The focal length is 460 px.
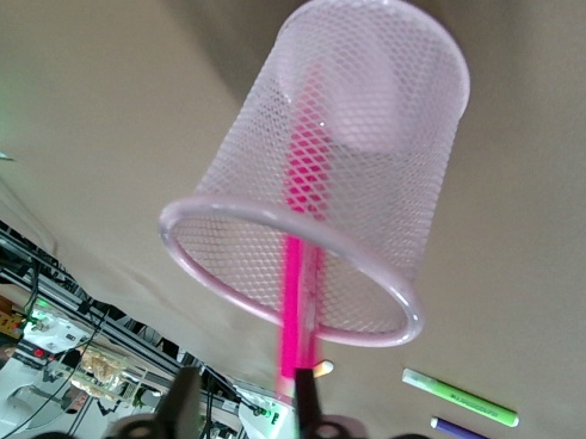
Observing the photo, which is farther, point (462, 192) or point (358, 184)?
point (462, 192)

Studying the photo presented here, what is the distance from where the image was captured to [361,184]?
0.410 feet

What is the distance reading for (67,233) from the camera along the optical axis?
1.895 ft

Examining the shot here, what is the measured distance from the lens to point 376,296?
0.542ft

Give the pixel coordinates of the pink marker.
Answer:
(298, 243)

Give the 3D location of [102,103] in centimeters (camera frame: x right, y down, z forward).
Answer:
(-11.9, -7.3, 28.3)

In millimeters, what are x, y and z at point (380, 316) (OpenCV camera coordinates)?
(30, 34, 163)

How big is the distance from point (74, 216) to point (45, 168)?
0.10 metres

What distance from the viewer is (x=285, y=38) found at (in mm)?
162

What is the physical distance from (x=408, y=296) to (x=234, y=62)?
0.14 m

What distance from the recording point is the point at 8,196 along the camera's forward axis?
0.53 m

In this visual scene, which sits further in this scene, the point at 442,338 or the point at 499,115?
the point at 442,338

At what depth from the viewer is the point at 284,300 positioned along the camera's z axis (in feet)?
0.54

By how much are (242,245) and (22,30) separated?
185mm

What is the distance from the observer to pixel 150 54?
0.746ft

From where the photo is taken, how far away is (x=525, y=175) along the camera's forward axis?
0.21 meters

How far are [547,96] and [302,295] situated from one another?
113 mm

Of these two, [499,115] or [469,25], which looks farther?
[499,115]
